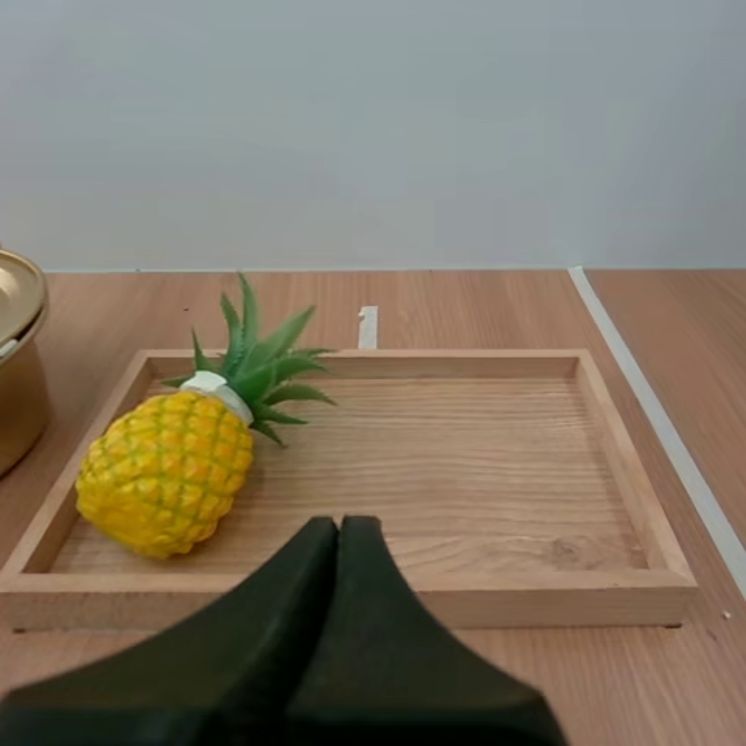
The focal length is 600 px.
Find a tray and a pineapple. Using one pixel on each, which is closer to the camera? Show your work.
Tray: at (495, 462), depth ≈ 29.8 cm
Pineapple: at (163, 474), depth ≈ 21.8 cm
Compare the depths: 21.8 < 29.8
Closer: pineapple
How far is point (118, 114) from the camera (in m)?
0.407
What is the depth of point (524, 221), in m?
0.465
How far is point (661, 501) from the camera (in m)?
0.289
